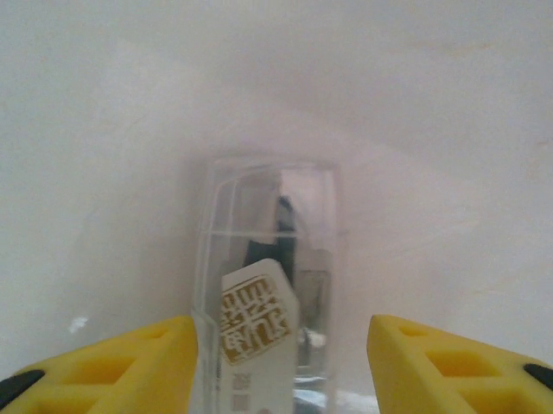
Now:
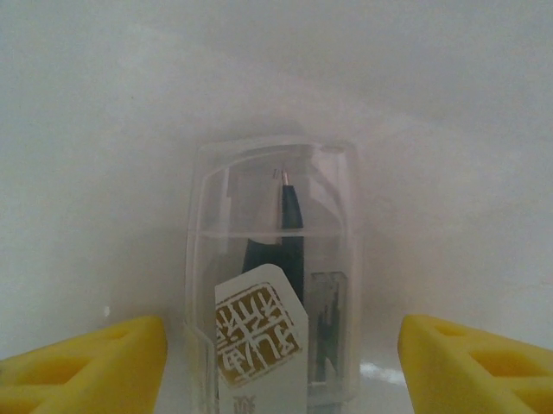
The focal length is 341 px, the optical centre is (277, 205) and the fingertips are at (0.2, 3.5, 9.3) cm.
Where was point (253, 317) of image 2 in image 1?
[253, 303]
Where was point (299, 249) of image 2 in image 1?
[291, 249]
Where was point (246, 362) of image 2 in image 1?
[245, 343]
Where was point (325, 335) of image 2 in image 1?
[310, 324]
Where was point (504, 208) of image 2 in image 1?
[460, 225]
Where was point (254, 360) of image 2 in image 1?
[252, 341]
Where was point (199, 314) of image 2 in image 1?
[207, 301]
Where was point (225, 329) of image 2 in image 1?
[230, 314]
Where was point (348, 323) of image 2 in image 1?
[329, 316]
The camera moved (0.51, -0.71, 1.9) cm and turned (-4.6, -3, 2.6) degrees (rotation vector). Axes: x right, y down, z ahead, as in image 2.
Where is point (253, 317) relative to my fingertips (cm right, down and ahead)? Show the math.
Match in image 1: (253, 303)
Lens distortion: small
With the camera's turn undone = (253, 303) rotated by (4.6, 3, -2.6) degrees = (275, 274)
Shift in y = 274 − 317 = -43 px
Pixels from centre = 274 − 205 = 69 px
Depth = (focal length × move down − pixels from centre × move ahead) / shift = (341 × (-0.71) − 69 × 1.9) / (-43) = (-242.11 − 131.1) / (-43) = -373.21 / (-43) = 8.7 cm
Right of the camera = (x − centre x) × depth / focal length = (253 − 277) × 8.7 / 341 = -0.6 cm
Down from the camera = (y − centre y) × depth / focal length = (317 − 205) × 8.7 / 341 = 2.9 cm
From the fingertips = (right, down, depth) − fingertips = (-0.6, 2.9, 8.7) − (0.2, 3.5, 9.3) = (-0.8, -0.6, -0.6) cm
Between the fingers? yes
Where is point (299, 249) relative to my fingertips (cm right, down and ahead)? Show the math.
Match in image 1: (291, 249)
Lens distortion: small
With the camera's turn undone = (291, 249) rotated by (4.6, 3, -2.6) degrees = (310, 220)
Shift in y = 220 − 249 = -29 px
Pixels from centre = 220 − 205 = 15 px
Depth = (focal length × move down − pixels from centre × move ahead) / shift = (341 × (-0.71) − 15 × 1.9) / (-29) = (-242.11 − 28.5) / (-29) = -270.61 / (-29) = 9.3 cm
Right of the camera = (x − centre x) × depth / focal length = (299 − 277) × 9.3 / 341 = 0.6 cm
Down from the camera = (y − centre y) × depth / focal length = (249 − 205) × 9.3 / 341 = 1.2 cm
From the fingertips = (right, down, depth) − fingertips = (0.6, 1.2, 9.3) − (0.2, 3.5, 9.3) = (0.4, -2.3, 0.0) cm
Between the fingers? no
